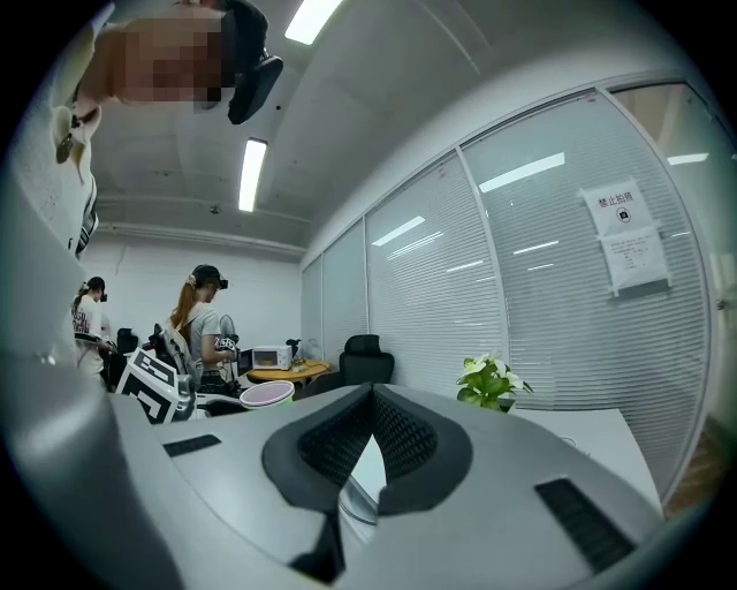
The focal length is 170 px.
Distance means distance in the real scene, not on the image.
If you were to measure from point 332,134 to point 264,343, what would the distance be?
3.68 metres

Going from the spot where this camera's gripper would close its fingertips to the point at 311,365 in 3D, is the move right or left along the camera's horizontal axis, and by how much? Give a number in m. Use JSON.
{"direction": "left", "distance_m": 0.745}

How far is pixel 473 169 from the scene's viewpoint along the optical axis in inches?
35.32

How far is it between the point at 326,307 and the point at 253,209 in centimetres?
181.3

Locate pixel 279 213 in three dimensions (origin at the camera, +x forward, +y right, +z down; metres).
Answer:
(2.645, -1.568, -1.388)

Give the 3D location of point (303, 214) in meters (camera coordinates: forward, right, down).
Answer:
(3.451, -1.449, -1.723)

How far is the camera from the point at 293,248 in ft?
10.35

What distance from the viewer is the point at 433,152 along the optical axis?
1145 mm

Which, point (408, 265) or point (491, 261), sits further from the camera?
point (408, 265)

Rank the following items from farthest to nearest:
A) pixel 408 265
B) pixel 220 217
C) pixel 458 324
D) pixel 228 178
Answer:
pixel 220 217 → pixel 228 178 → pixel 408 265 → pixel 458 324

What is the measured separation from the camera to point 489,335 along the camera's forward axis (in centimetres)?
81.1

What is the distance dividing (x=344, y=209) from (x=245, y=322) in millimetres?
2717

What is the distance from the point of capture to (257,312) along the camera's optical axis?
3019 mm

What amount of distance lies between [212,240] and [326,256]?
88.30 inches

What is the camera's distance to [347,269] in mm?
2039

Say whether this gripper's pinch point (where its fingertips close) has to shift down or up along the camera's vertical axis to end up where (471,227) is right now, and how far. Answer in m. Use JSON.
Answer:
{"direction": "up", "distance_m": 0.457}

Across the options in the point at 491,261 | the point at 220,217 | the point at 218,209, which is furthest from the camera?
the point at 220,217

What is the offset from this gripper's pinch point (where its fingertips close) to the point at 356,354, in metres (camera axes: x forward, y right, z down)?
(1.339, -0.111, 0.466)

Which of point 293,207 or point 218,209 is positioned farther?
point 293,207

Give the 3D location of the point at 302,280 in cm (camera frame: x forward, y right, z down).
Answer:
(345.2, -140.5, -28.0)

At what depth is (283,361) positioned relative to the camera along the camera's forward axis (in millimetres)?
1821

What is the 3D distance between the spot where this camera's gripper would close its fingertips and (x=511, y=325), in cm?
95.4

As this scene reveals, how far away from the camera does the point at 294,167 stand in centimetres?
235.3

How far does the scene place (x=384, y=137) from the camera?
1.65m

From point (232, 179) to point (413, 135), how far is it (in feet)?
10.12

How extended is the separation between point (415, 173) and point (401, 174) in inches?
7.79
